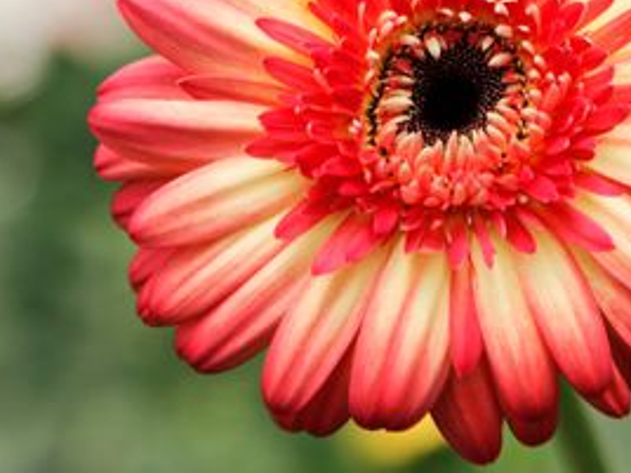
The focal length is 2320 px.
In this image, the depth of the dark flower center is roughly 32.7 centimeters.
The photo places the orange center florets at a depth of 32.6 centimeters.
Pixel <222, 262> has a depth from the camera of 28.9 centimeters.
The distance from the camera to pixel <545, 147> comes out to 30.1 centimeters.
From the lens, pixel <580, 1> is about 30.4 centimeters away.
